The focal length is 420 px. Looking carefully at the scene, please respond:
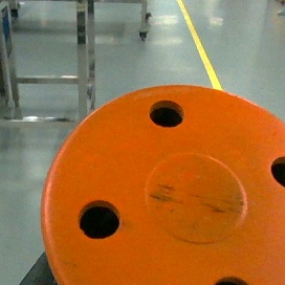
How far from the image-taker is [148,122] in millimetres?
68

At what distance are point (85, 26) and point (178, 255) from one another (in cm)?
170.6

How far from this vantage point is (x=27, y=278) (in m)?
0.075

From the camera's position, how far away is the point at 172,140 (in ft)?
0.220

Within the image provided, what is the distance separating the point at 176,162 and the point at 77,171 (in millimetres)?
15

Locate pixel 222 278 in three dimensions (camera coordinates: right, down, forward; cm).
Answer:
(1.2, 2.0, 6.3)

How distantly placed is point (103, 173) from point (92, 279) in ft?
0.053

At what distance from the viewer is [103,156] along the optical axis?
0.214 feet

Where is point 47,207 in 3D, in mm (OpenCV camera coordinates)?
(-15, 10, 64)

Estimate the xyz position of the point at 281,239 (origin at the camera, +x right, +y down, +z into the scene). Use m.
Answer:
(0.021, 0.015, 0.065)

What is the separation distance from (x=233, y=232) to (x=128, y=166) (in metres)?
0.019

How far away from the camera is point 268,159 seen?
6.7cm

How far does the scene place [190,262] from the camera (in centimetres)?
6.3

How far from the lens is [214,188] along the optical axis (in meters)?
0.065

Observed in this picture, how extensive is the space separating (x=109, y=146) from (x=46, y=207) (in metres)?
0.014

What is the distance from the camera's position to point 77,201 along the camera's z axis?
64 mm

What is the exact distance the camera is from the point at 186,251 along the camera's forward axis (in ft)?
0.208
